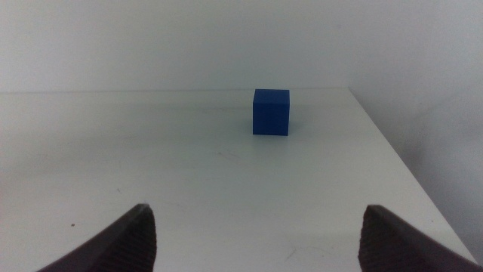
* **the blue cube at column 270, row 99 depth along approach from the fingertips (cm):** 36.3
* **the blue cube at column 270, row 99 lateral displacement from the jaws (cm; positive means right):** +3.4
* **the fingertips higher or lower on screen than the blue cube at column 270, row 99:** lower
